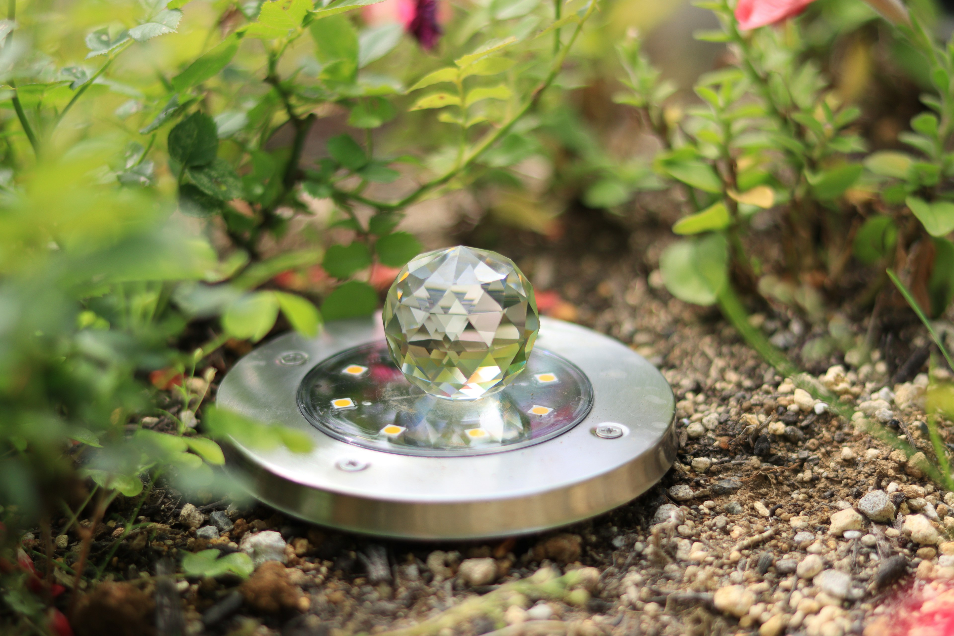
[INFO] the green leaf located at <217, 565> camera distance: 250 mm.
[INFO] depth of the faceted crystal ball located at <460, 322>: 266 mm.
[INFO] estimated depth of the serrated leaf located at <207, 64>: 287 mm.
